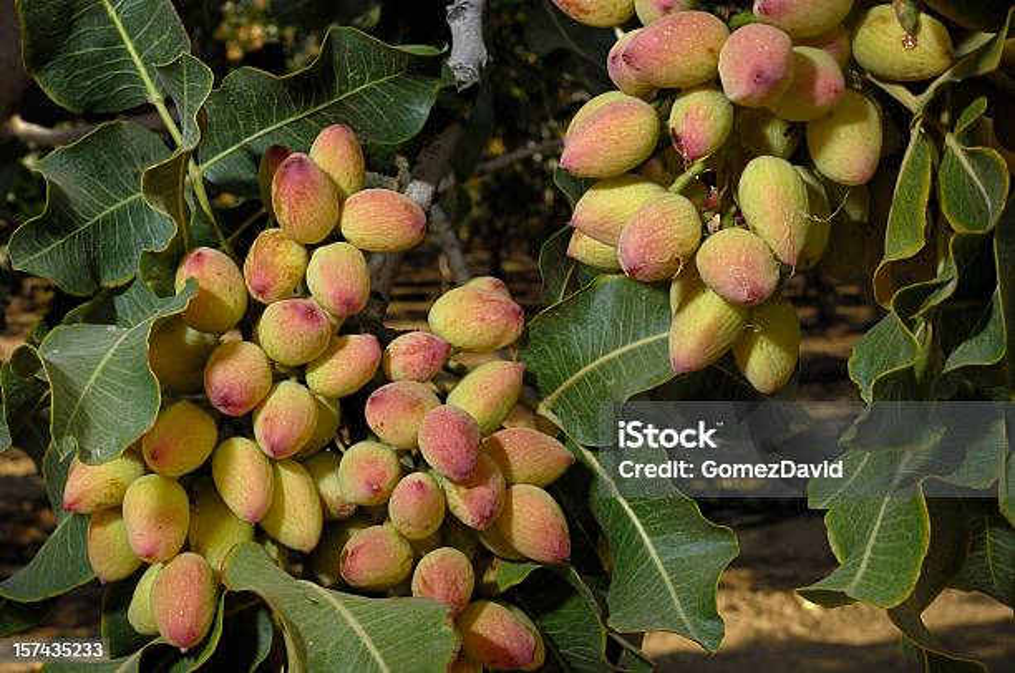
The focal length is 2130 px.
### How far is the ripening pistachio at (677, 50) from me, looking through this camera (centimetres)? Return JSON.
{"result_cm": 46.5}

### How far is the green leaf at (317, 105) from me, looking through this camera (centimetres)? Return JSON.
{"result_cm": 53.7}

### How far is the pistachio cluster at (302, 445) from me, looking through this camera (centimetres)? Return JSON.
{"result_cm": 48.3}

### How far is the point at (657, 431) from me, looking through this camera (centimetres)? Return JSON.
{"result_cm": 52.3}

### How far is the point at (77, 494) from me, looking through this camera (centimetres)? Return JSON.
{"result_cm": 49.0}

### How far is the point at (219, 340) from me, looking through this camera (centimetres)? Return JSON.
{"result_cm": 49.2}

### Looking at this photo, what's the depth of the point at (213, 300) (centimetres)? Return JSON.
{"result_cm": 48.4}

### need distance the point at (219, 340) to the pistachio cluster at (302, 445)
Report lengths in centimetres. Return JSON.
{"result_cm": 3.2}

